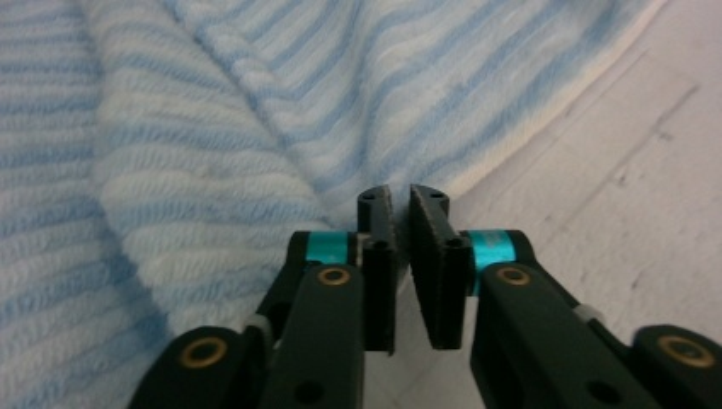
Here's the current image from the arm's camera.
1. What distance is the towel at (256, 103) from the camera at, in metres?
0.13m
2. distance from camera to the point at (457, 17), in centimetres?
15cm
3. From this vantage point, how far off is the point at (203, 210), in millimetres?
103mm
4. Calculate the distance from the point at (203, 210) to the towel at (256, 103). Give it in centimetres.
5cm
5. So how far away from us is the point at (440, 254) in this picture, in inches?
3in
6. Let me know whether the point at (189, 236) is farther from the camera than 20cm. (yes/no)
no
